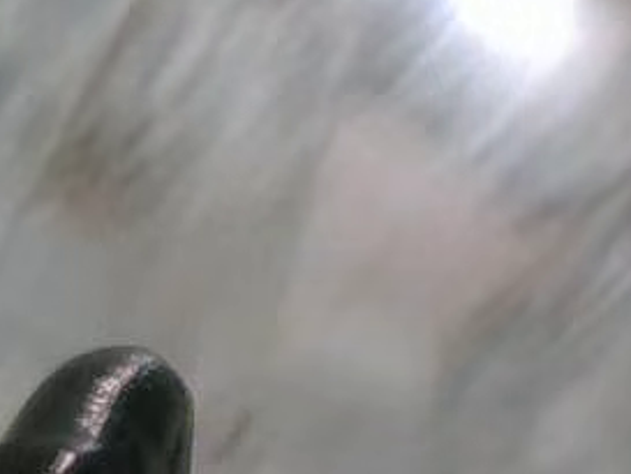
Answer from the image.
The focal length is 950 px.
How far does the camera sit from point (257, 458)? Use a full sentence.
Point (257, 458) has a depth from the camera of 84.9 cm.
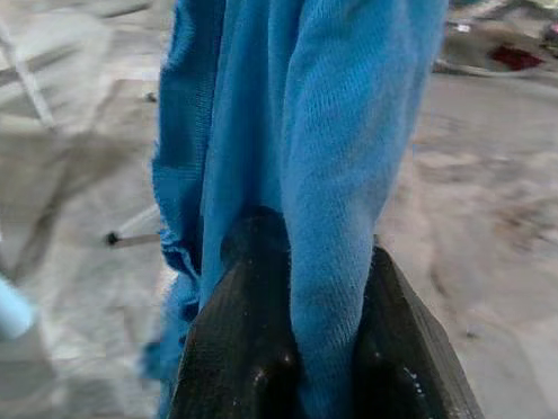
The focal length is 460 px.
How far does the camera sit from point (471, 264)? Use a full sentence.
Point (471, 264) has a depth from the camera of 106.0 cm.
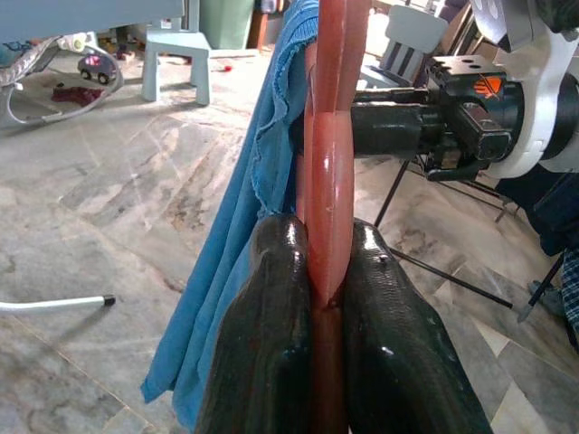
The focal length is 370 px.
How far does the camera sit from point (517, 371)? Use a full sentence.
Point (517, 371) has a depth from the camera of 108.0 cm.
